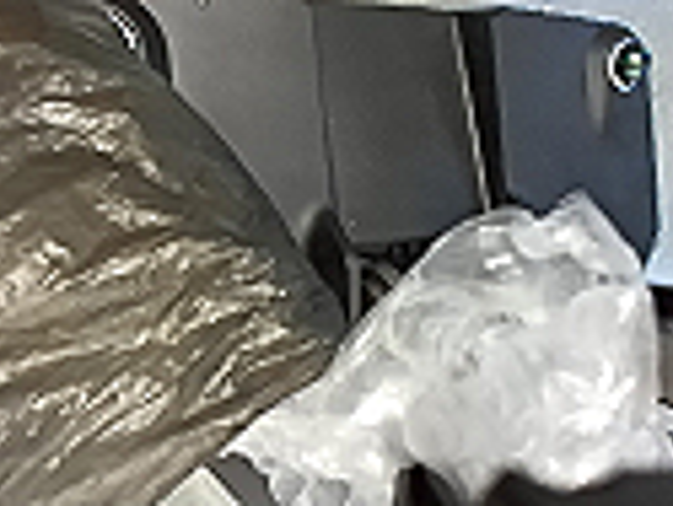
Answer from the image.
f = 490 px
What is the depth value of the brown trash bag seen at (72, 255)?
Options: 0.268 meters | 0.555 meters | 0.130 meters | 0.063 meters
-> 0.130 meters
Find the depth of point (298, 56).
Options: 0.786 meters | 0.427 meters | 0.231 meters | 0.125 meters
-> 0.427 meters
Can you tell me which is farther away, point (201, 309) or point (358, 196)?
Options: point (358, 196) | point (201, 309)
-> point (358, 196)
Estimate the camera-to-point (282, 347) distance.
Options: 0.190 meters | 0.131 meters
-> 0.131 meters
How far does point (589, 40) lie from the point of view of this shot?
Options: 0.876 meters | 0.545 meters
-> 0.545 meters
